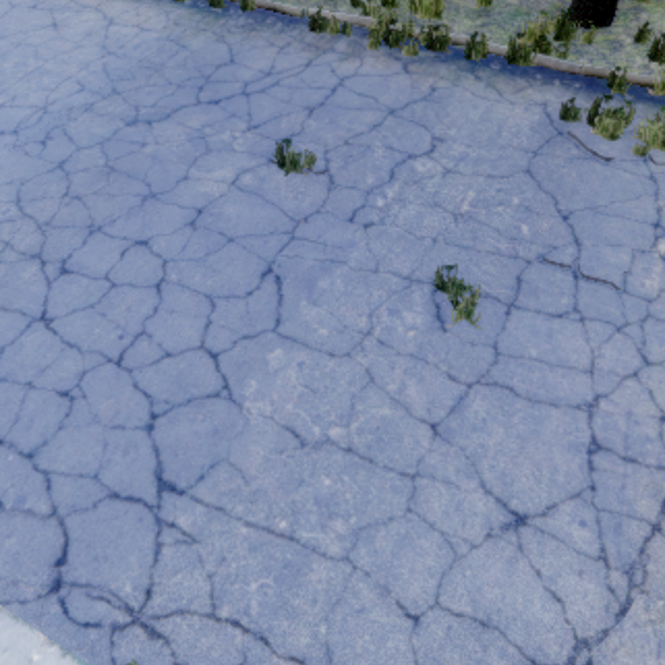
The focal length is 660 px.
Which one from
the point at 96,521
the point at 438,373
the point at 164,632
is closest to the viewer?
the point at 164,632

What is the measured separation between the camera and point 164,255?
679cm

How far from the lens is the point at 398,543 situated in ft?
16.2

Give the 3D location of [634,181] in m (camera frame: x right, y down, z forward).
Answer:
(3.50, -1.79, 7.59)

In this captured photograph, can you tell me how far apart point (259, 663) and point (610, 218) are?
5501 millimetres

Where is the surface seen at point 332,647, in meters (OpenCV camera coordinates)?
(-0.01, 1.95, 4.53)

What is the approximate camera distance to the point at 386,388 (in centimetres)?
577

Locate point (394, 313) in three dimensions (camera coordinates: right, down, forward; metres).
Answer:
(0.58, -0.21, 6.30)

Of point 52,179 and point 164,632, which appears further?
point 52,179

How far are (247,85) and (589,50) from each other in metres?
5.21

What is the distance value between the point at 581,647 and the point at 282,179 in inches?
209

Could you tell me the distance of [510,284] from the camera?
6.54 meters

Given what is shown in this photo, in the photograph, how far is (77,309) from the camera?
632 cm

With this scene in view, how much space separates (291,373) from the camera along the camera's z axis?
5862 mm

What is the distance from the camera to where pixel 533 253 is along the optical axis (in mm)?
6821

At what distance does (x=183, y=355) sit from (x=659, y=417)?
13.2ft

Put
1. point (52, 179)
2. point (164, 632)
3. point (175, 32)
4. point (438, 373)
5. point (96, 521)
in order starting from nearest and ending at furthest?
1. point (164, 632)
2. point (96, 521)
3. point (438, 373)
4. point (52, 179)
5. point (175, 32)

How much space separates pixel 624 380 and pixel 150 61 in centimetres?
780

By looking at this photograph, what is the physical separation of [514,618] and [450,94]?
6640mm

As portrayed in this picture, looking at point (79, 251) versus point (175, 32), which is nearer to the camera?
point (79, 251)

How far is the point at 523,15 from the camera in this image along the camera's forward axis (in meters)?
10.4

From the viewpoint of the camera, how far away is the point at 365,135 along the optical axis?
819 centimetres

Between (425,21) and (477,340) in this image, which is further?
(425,21)
